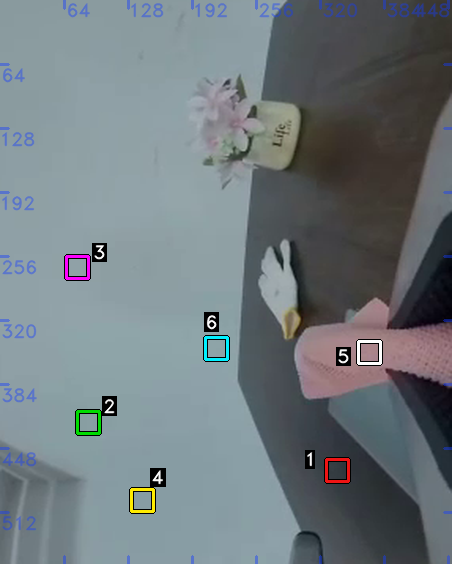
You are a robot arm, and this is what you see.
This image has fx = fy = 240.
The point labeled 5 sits 8.8 cm from the camera.
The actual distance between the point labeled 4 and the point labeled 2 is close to 47.8 cm.
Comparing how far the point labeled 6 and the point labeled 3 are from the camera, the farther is the point labeled 6.
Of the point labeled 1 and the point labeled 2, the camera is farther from the point labeled 2.
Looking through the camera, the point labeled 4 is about 83.7 cm away.
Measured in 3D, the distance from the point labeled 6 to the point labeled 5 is 77.3 cm.
